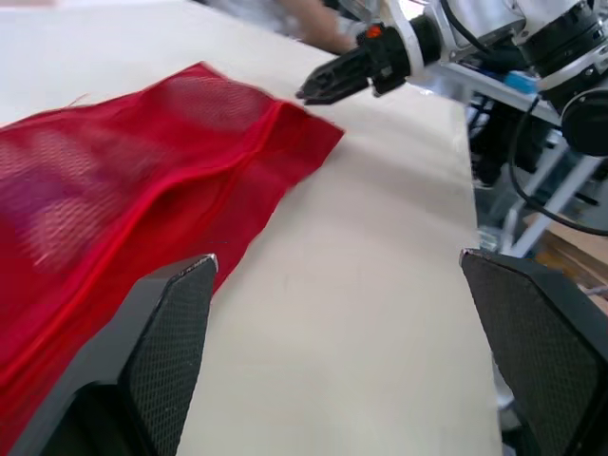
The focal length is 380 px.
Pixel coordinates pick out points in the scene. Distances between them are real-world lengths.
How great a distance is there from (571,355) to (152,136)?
28.2 cm

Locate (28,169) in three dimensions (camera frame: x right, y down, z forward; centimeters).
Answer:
(-15.5, -3.3, 20.2)

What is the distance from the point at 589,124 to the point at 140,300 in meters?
0.384

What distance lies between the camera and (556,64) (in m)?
0.324

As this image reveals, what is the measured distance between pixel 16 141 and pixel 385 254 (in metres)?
0.247

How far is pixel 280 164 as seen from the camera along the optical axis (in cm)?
29.8

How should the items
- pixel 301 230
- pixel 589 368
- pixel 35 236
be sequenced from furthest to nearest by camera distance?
pixel 301 230 → pixel 35 236 → pixel 589 368

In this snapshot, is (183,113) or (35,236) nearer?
(35,236)

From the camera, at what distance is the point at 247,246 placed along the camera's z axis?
0.228 meters

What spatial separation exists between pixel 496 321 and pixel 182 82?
0.338 metres

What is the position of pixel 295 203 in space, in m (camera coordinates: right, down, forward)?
(-0.009, -0.020, 0.285)

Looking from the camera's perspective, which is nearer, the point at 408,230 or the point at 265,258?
the point at 265,258

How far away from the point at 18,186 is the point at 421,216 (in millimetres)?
287

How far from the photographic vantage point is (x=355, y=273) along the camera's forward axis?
9.64 inches

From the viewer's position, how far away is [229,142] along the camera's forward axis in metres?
0.295

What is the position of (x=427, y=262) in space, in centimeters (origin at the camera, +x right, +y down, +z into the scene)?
(8.9, 2.5, 27.8)

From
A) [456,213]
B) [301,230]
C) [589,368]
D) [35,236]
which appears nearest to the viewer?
[589,368]

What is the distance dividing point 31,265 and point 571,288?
0.659 ft

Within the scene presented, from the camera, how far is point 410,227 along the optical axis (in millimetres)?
309

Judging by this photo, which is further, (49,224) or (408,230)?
(408,230)

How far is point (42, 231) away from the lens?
17.8cm

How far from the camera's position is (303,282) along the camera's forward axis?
0.732 ft

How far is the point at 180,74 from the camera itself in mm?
366
